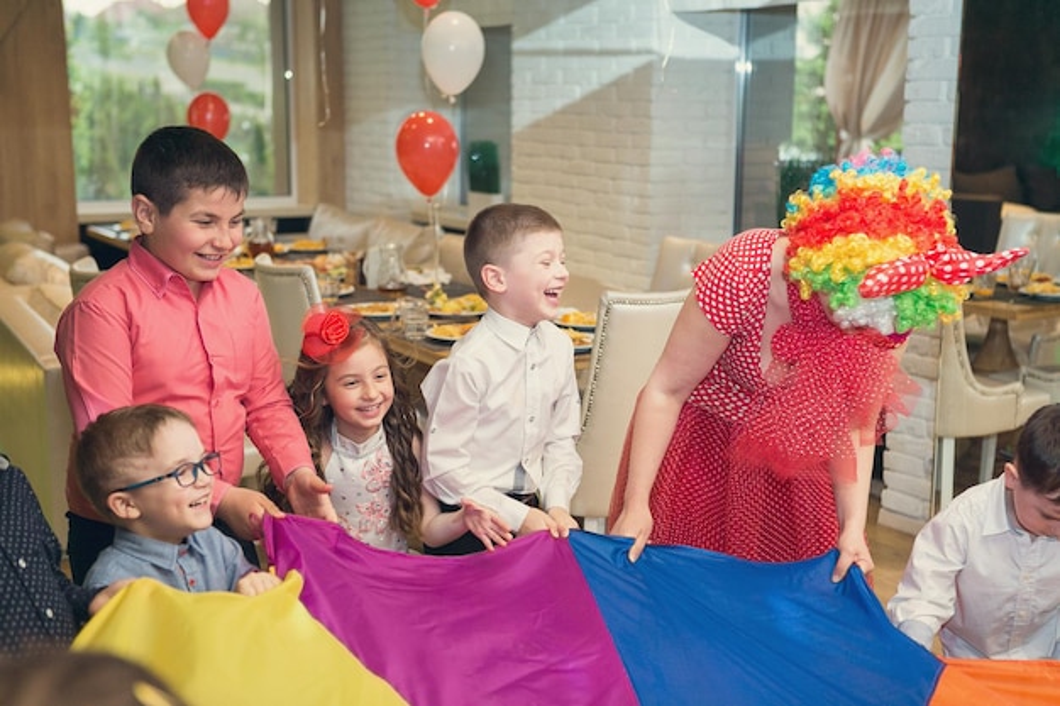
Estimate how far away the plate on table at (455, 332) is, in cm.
441.0
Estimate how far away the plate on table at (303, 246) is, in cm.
753.5
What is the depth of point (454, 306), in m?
4.949
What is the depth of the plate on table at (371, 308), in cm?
507.0
